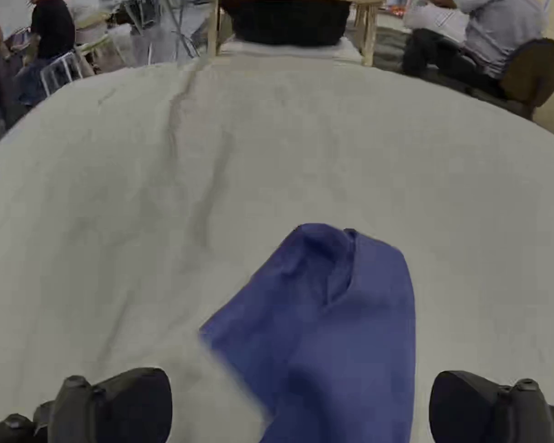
1. Which is the more faraway one, the spot at (432, 156) or the sleeve seen at (250, 343)?
The spot at (432, 156).
2. How far is the sleeve seen at (250, 343) to the spot at (166, 250) in centimetres?
About 9.3 cm.
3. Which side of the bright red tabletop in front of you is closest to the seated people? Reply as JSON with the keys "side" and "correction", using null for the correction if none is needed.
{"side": "far side", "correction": "The tabletop is whitish, not bright red."}
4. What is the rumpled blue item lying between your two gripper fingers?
It is a piece of blue cloth.
5. What's the length of the vector from the spot at (432, 156) to the spot at (168, 86) in centimetres?
About 42.1 cm.
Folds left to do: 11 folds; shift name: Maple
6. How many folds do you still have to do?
11 folds left
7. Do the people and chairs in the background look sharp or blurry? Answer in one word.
Blurry
